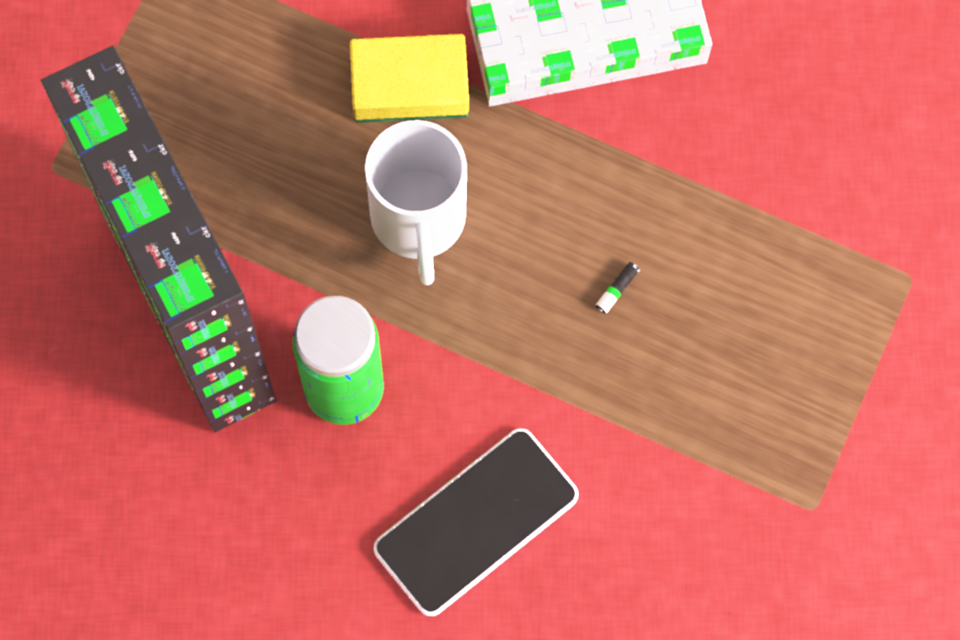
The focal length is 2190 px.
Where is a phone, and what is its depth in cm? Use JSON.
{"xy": [475, 522], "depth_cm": 163.2}
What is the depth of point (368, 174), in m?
1.61
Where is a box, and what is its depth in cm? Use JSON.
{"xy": [162, 236], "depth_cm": 140.0}
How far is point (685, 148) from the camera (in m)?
1.73
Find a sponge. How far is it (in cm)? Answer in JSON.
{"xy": [409, 78], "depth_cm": 170.4}
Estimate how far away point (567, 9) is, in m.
1.72
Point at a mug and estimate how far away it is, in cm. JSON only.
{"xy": [417, 183], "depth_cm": 171.1}
